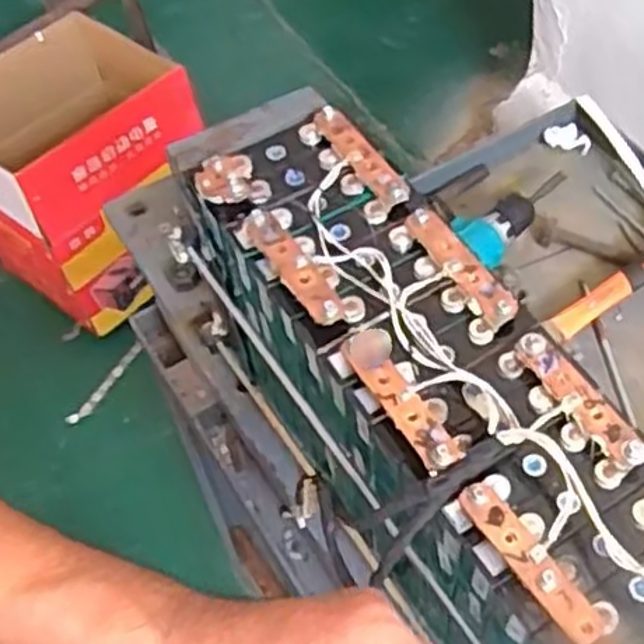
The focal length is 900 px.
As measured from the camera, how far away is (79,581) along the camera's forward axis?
0.368 metres

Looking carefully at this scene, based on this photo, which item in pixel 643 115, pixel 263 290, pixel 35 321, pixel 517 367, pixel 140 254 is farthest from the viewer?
pixel 35 321

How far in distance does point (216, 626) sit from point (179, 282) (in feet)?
1.676

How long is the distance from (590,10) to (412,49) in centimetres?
86.8

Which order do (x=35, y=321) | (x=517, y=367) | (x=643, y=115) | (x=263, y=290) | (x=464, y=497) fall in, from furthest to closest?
(x=35, y=321) > (x=643, y=115) > (x=263, y=290) > (x=517, y=367) > (x=464, y=497)

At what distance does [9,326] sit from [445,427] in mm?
1552

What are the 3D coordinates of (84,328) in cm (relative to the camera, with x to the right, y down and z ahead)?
(-43.8, 1.3, 174.6)

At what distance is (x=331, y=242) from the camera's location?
631 mm

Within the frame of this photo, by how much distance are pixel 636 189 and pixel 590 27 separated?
807 millimetres

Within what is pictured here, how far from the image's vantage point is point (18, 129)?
179.5cm

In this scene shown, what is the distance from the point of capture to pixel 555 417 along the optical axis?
1.759 ft

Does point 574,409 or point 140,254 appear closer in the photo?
point 574,409

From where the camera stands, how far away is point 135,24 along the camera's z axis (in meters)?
1.883

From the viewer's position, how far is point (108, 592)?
36.9 centimetres

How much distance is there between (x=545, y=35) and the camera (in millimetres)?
1853

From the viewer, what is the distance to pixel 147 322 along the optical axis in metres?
0.932

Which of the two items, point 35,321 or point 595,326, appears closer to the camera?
point 595,326

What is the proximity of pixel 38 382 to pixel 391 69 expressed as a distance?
52.97 inches

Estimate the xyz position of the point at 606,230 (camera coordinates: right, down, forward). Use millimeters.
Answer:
(325, -105, 996)

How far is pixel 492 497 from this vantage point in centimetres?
50.5

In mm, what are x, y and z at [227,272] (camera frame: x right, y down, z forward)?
(-70, -37, 692)

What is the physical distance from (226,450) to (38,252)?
882 millimetres

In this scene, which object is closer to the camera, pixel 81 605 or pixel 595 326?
pixel 81 605
